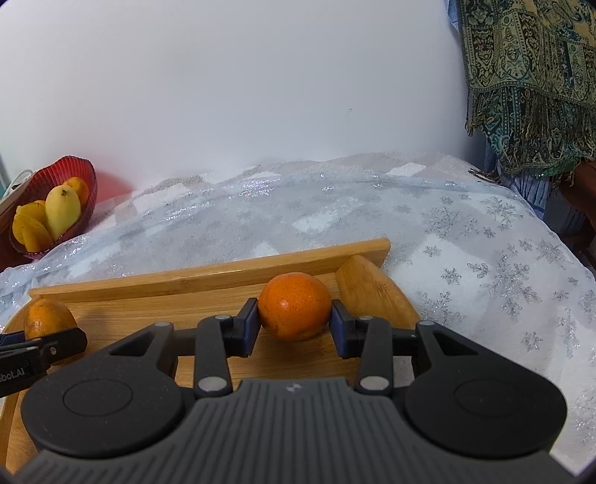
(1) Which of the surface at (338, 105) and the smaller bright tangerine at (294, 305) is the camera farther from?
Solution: The surface at (338, 105).
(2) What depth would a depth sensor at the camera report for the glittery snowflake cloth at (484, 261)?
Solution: 20.7 cm.
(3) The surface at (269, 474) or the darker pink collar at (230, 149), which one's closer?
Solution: I don't see the darker pink collar anywhere in the frame.
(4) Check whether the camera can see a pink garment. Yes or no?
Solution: No.
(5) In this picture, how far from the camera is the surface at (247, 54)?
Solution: 38.6 cm.
